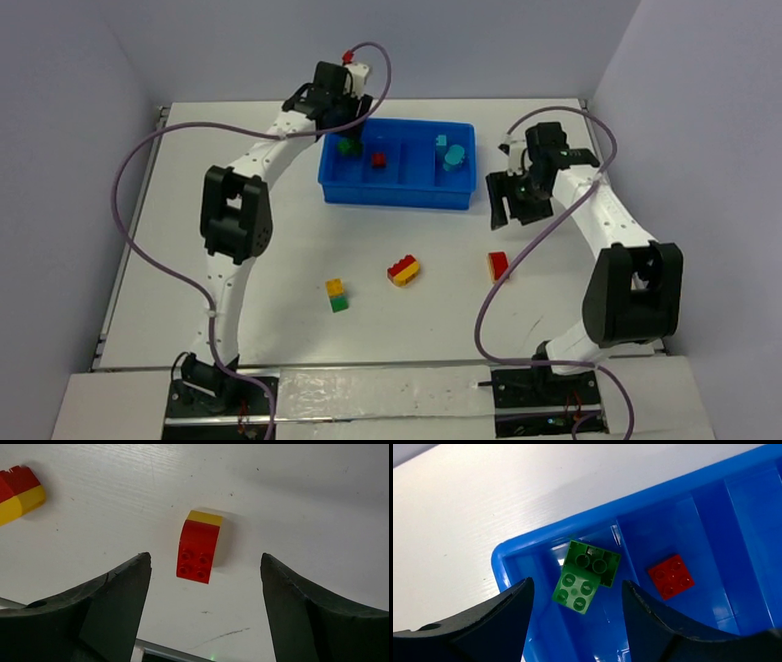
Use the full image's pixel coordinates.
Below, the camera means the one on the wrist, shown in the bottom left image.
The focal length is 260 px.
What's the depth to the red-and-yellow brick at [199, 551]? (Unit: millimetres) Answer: 224 millimetres
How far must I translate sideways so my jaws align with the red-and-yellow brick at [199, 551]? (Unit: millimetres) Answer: left by 8 millimetres
